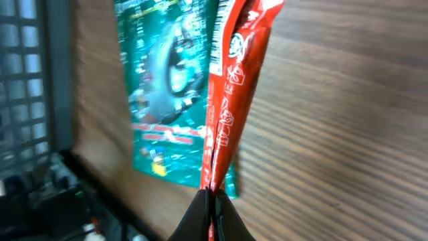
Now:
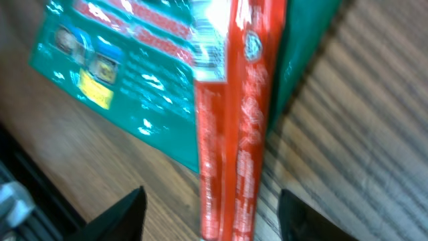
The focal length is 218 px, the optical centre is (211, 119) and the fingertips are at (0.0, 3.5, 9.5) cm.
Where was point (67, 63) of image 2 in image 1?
[146, 160]
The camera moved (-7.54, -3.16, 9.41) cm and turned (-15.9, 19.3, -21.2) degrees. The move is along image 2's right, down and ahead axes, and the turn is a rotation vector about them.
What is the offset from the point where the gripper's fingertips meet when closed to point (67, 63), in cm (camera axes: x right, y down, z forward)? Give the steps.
Same point in image 1: (146, 160)
Lens distortion: small, but the shift is too small to rely on once the turn is undone
Depth ≈ 12.0 cm
Right of the camera ≈ -8.1 cm
Down from the camera ≈ -3.2 cm
Offset = (right, down, depth) - fingertips = (-8.1, -3.2, 12.0) - (0.0, 3.5, 9.5) = (-8.1, -6.7, 2.5) cm
If I closed now, would that point be between the fingertips? no
